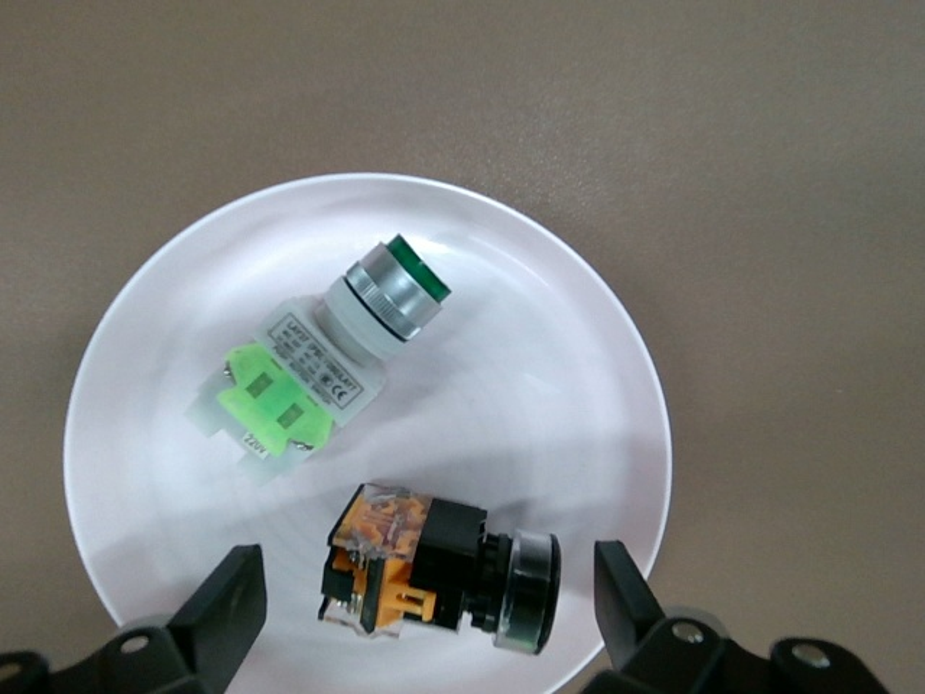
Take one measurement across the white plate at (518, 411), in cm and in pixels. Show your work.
True size ≈ 18.1 cm
Edges: (67, 433), (668, 433)
Size in pixels = 668 - 67 = 601 px
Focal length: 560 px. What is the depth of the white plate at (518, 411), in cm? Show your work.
Distance from the camera = focal length × true size / size in pixels = 560 × 18.1 / 601 = 16.9 cm
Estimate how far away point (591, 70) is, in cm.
17.2
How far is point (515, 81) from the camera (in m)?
0.172
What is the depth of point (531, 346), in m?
0.182
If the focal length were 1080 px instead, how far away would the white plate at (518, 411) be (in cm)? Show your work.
Distance from the camera = focal length × true size / size in pixels = 1080 × 18.1 / 601 = 32.5 cm
